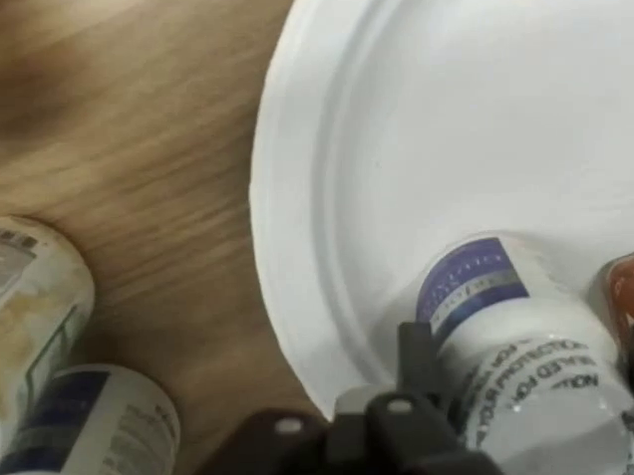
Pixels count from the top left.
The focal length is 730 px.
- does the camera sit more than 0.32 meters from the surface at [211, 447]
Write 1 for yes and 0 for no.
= 0
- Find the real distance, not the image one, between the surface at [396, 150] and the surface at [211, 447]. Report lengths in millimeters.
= 112
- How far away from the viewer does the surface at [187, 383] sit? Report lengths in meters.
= 0.230
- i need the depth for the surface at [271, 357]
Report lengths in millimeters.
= 227
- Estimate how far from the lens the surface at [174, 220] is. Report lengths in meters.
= 0.214
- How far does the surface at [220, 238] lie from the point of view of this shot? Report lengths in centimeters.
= 21.5
